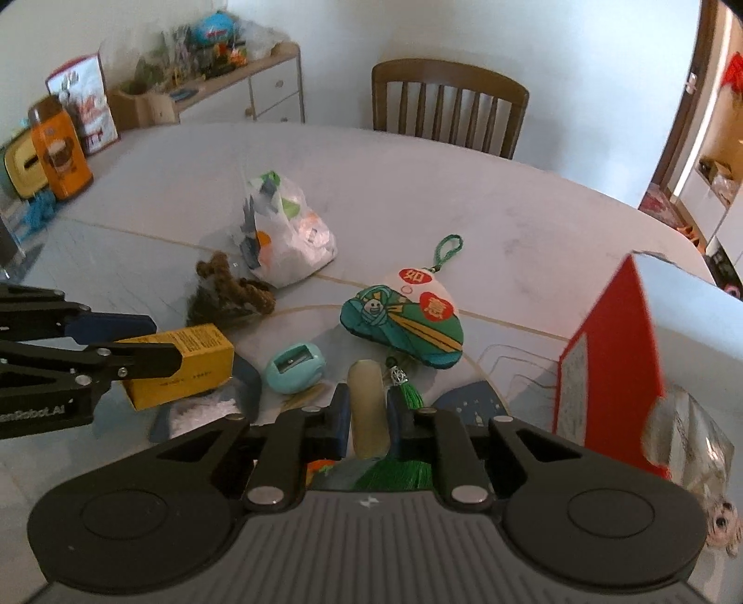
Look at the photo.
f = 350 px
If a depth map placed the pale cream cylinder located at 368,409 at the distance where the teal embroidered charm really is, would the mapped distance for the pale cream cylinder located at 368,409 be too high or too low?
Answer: too high
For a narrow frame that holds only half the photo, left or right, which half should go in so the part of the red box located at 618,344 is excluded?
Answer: left
